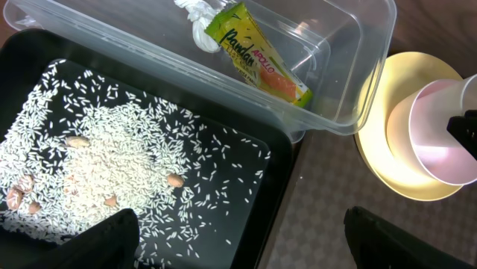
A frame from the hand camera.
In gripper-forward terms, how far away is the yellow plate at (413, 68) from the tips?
25.8 cm

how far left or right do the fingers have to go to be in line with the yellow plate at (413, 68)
23.3 cm right

